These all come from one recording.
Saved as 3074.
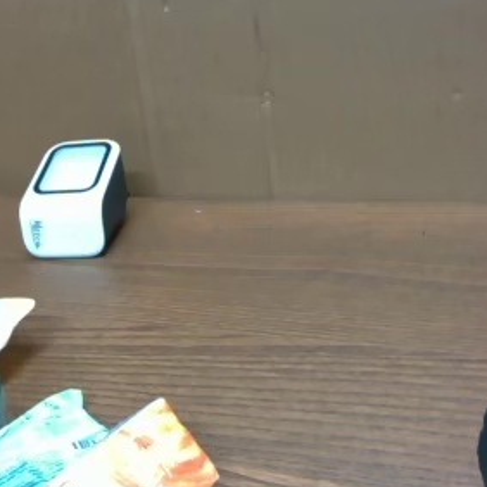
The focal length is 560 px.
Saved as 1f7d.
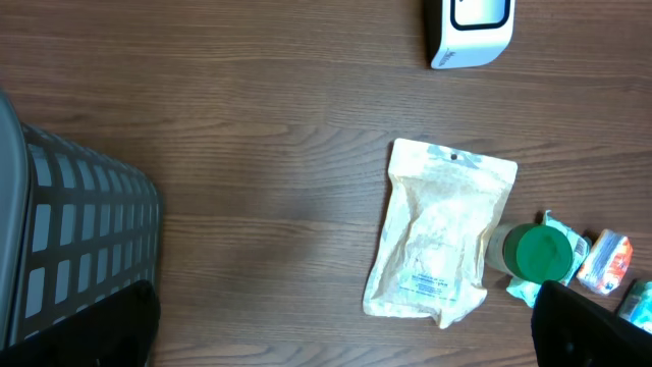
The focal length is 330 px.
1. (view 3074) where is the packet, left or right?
left
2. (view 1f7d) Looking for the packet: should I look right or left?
right
